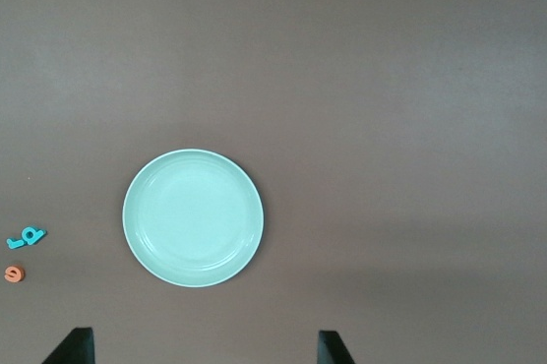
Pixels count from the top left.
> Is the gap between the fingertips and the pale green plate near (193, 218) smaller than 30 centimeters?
No
